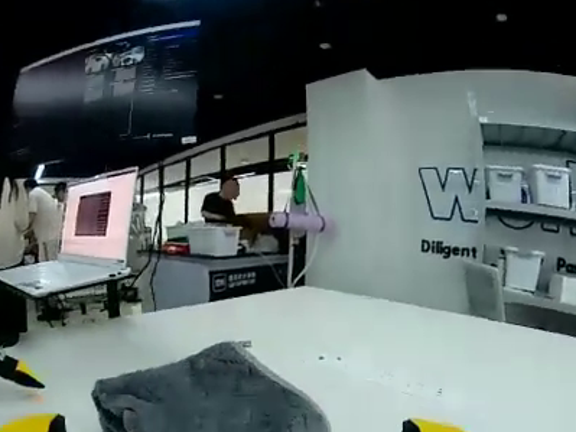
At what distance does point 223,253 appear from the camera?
2.34 m

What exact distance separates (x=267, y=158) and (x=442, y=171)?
2458mm

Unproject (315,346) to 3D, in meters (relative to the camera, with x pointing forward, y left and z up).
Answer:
(0.578, -0.062, -0.260)

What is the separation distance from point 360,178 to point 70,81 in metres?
2.48

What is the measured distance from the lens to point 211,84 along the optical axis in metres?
3.20

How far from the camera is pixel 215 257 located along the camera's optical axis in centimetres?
228.8

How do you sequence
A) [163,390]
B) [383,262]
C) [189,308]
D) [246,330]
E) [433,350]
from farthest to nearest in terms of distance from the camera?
[383,262]
[189,308]
[246,330]
[433,350]
[163,390]

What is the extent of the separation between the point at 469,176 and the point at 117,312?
104.00 inches

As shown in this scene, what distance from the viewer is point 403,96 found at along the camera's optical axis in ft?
8.63

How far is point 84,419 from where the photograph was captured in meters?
0.24

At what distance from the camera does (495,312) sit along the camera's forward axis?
1091 millimetres

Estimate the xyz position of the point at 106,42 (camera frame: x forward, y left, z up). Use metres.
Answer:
(0.628, 0.452, 0.508)

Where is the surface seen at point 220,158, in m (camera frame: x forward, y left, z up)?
(4.872, 1.077, 0.970)

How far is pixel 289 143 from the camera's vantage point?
4015 mm

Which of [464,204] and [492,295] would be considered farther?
[464,204]

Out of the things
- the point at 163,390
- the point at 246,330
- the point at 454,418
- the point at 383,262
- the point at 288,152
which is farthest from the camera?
the point at 288,152

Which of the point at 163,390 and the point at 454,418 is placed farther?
the point at 454,418

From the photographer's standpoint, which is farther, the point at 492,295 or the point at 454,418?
the point at 492,295

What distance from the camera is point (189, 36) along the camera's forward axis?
647mm

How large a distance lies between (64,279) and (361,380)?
613 mm

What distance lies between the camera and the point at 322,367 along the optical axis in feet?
1.56

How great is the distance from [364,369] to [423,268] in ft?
7.41

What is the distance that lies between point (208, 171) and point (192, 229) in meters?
2.78
